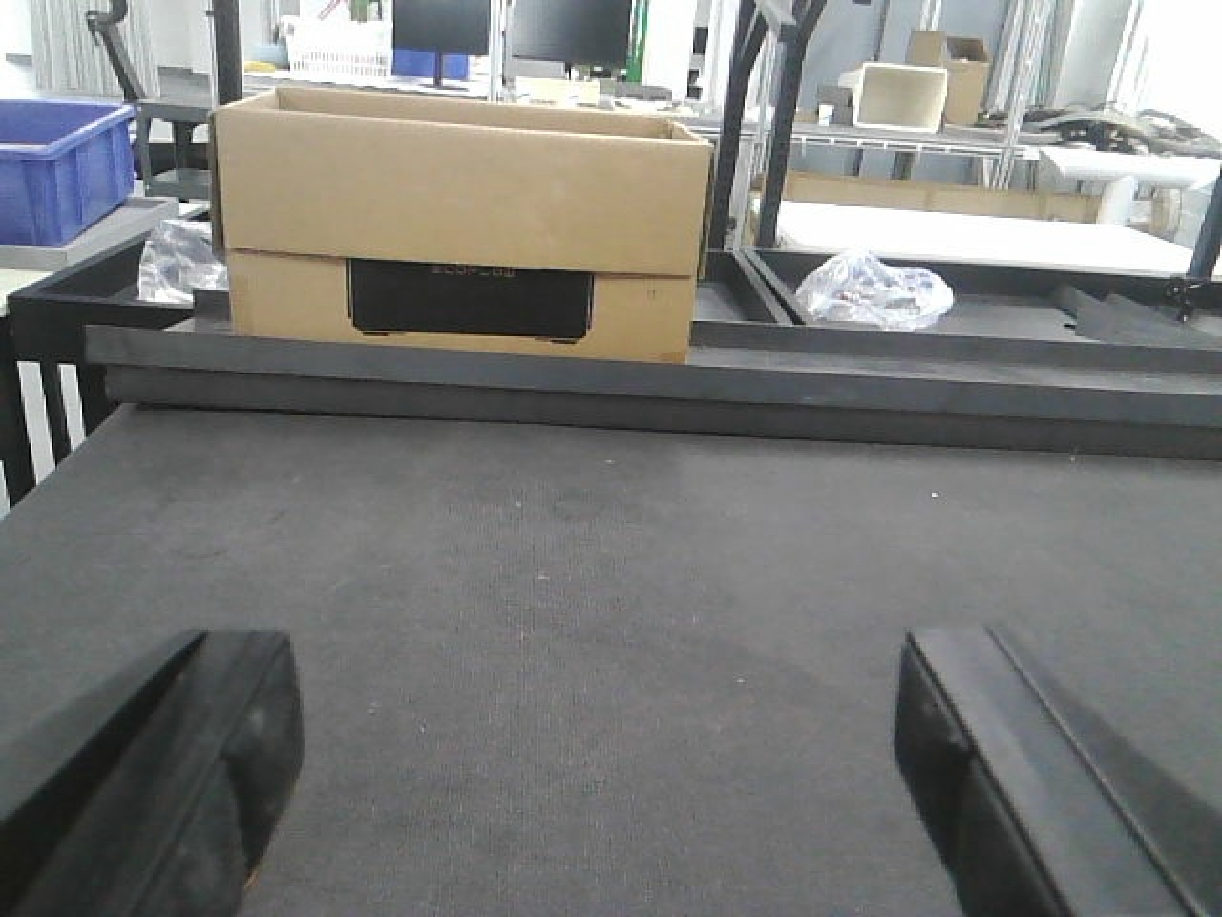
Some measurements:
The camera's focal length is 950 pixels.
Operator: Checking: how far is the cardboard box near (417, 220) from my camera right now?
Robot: Roughly 88.6 centimeters
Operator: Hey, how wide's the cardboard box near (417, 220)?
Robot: Roughly 44.9 centimeters
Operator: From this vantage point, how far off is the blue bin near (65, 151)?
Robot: Roughly 143.9 centimeters
